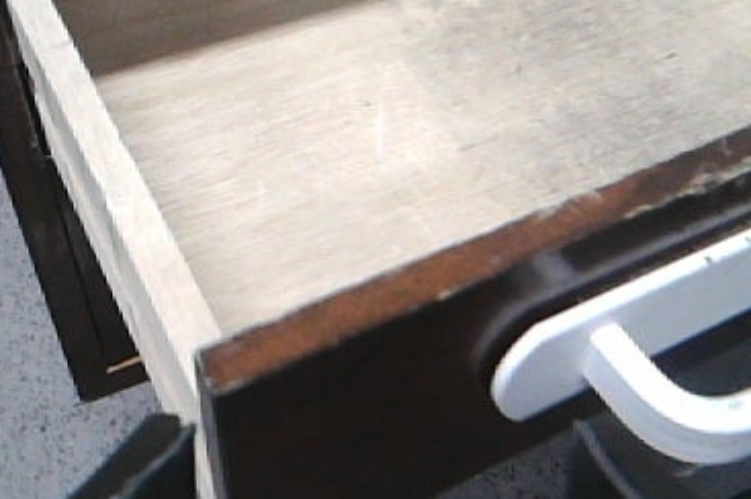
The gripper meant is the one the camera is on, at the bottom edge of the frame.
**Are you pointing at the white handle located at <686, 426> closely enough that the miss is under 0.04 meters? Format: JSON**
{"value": false}

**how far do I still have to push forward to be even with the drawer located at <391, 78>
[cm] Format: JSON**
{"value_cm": 21.5}

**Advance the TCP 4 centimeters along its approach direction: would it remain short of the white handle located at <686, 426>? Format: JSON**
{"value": true}

